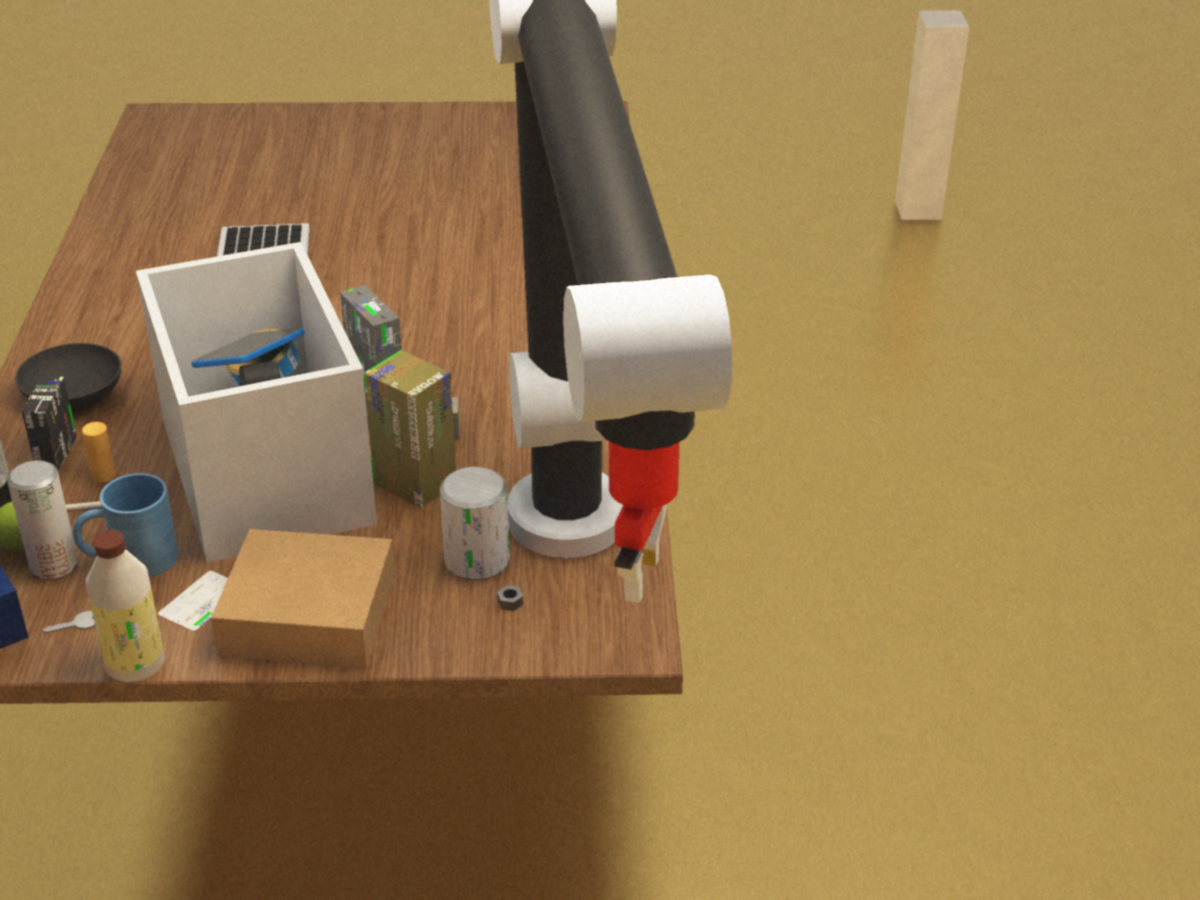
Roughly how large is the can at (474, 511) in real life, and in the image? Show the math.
Actual span ≈ 12.6 cm
Endpoints: (472, 467), (479, 579)
Span in the image = √((479 − 472)² + (579 − 467)²) = 112 px
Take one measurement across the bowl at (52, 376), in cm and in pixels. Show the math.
Actual span ≈ 13.0 cm
Endpoints: (15, 376), (119, 376)
Span in the image = 119 − 15 = 104 px
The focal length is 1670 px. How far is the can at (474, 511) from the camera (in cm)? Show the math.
Depth = focal length × actual span ÷ span in the image = 1670 × 12.6 ÷ 112 = 187.9 cm
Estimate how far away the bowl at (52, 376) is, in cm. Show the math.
Depth = focal length × actual span ÷ span in the image = 1670 × 13.0 ÷ 104 = 208.8 cm
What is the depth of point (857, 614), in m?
2.80
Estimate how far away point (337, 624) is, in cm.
174.2
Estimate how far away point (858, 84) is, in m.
4.52
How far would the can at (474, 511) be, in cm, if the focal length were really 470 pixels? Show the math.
Depth = focal length × actual span ÷ span in the image = 470 × 12.6 ÷ 112 = 52.9 cm
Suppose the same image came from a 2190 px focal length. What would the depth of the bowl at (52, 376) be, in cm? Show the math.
Depth = focal length × actual span ÷ span in the image = 2190 × 13.0 ÷ 104 = 273.8 cm
